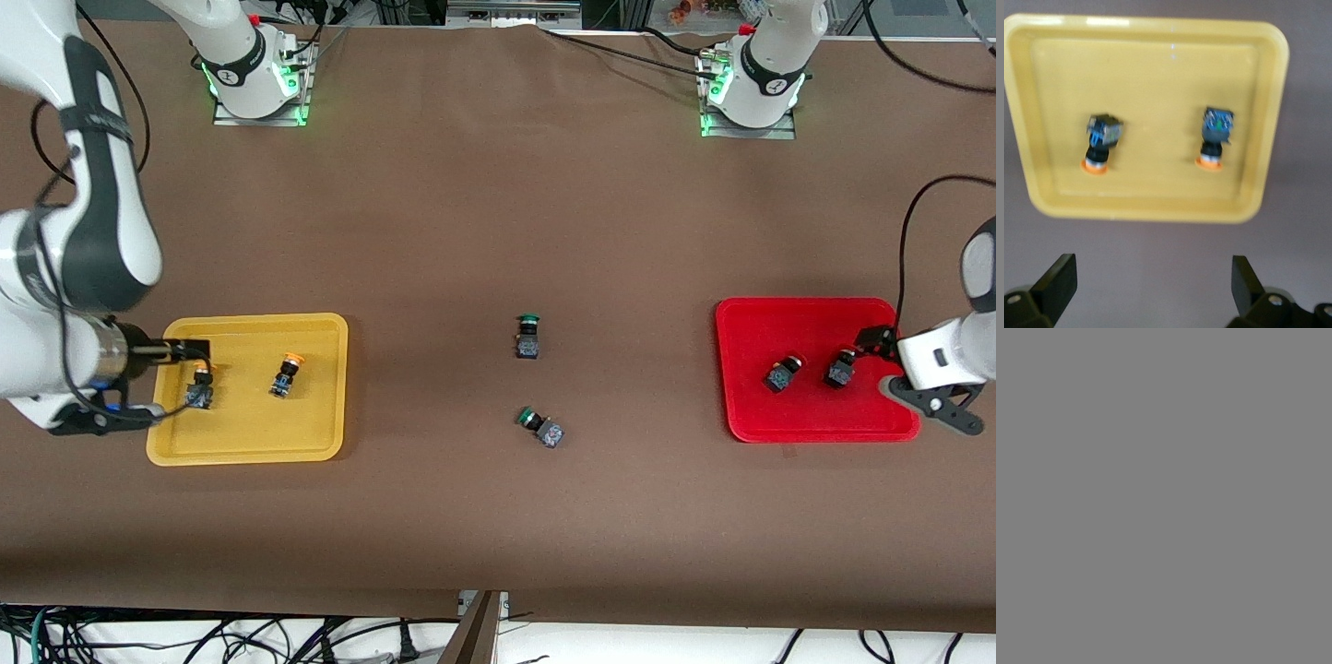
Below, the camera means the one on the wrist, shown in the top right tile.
Edge to edge, the tray at pixel (1152, 82) spans 33.8 centimetres.
The tray at pixel (1152, 82) lies at roughly 33.9 centimetres from the camera.
